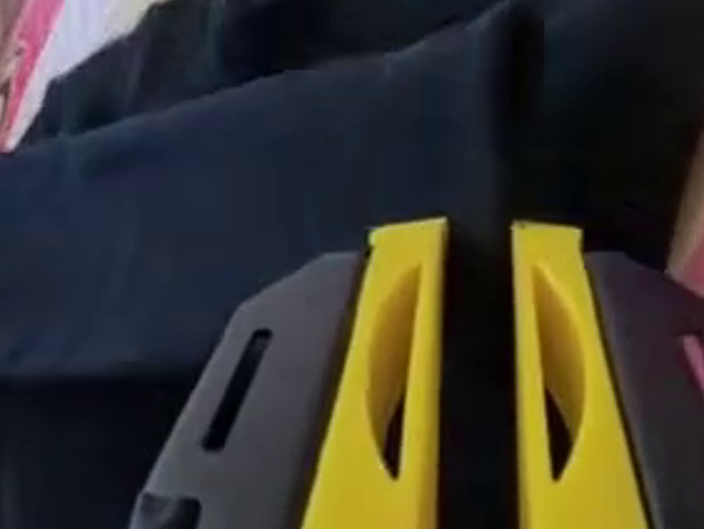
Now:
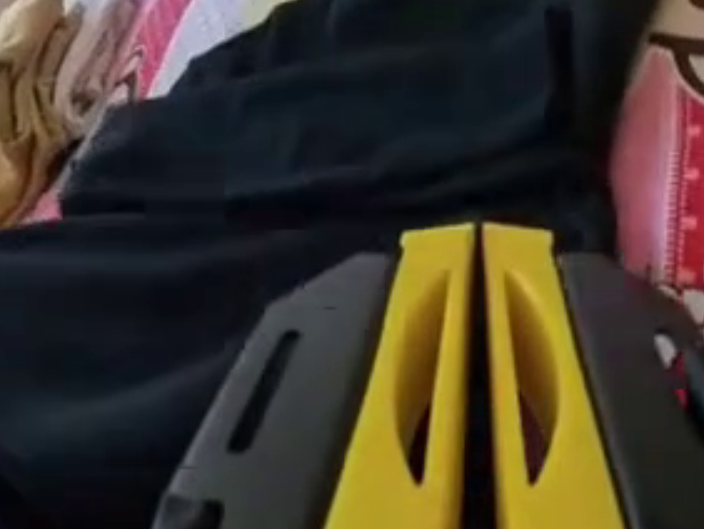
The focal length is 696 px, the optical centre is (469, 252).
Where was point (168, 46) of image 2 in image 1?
[46, 42]
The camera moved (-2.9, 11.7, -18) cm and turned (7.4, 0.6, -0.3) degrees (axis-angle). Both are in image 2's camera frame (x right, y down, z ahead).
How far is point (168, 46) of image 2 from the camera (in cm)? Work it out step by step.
In image 1: (46, 42)
Lens distortion: too large to triangulate
Depth by eye ≈ 69.1 cm
